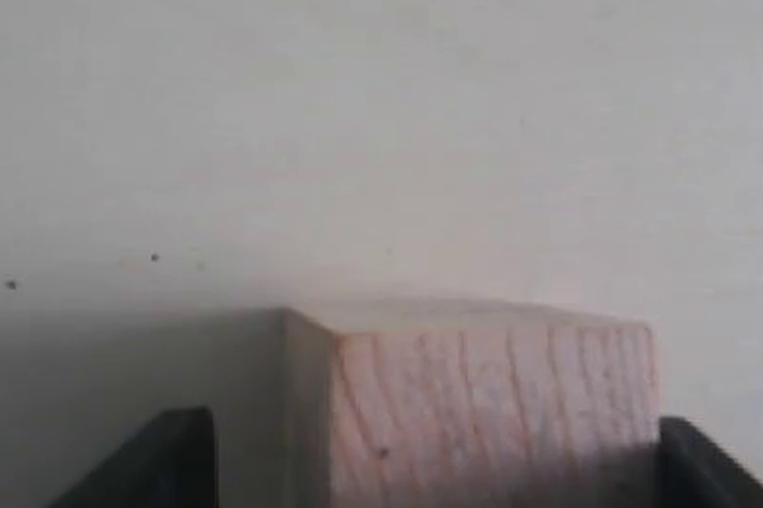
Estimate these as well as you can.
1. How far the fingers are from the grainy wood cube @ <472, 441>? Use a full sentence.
The grainy wood cube @ <472, 441> lies roughly 2.7 centimeters from the fingertips.
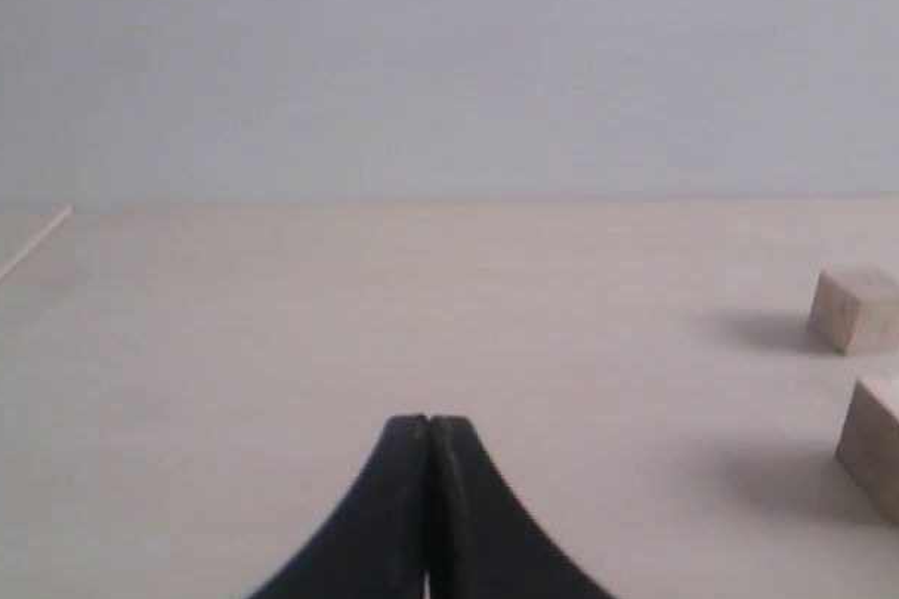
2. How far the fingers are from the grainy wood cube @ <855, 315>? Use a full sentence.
The grainy wood cube @ <855, 315> lies roughly 42.9 centimeters from the fingertips.
